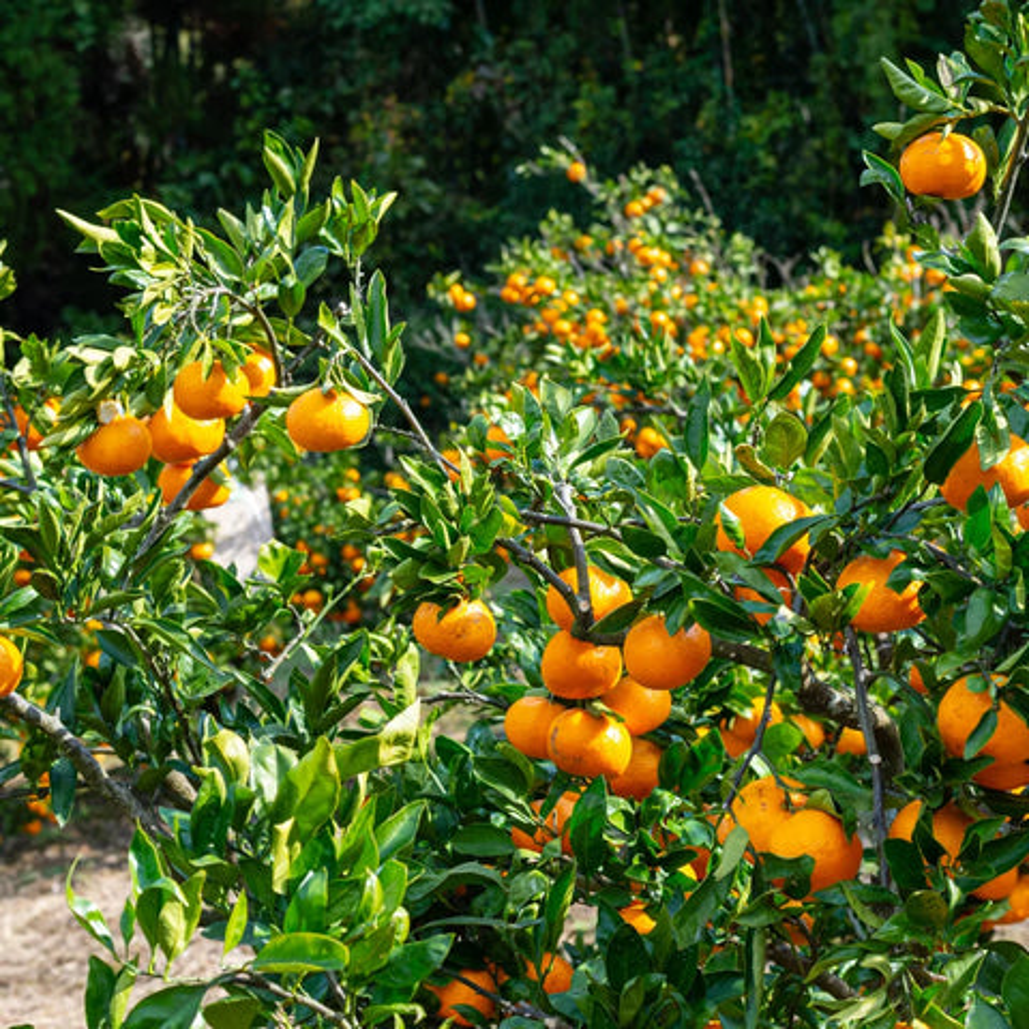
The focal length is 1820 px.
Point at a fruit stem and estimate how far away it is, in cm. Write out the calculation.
Location: (871, 749)
Opposite edges: (852, 627), (888, 886)
Span in pixels = sqrt((888 - 852)**2 + (886 - 627)**2) = 261 px
True span ~ 18.8 cm
Depth = focal length * true span / span in pixels = 1820 * 18.8 / 261 = 131.1 cm
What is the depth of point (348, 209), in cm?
164.5
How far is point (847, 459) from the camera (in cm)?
136.3
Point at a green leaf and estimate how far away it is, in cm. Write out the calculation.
Location: (309, 792)
Opposite edges: (292, 839), (326, 740)
Span in pixels = sqrt((326 - 292)**2 + (839 - 740)**2) = 105 px
True span ~ 6.7 cm
Depth = focal length * true span / span in pixels = 1820 * 6.7 / 105 = 116.1 cm
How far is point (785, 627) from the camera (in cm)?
128.7
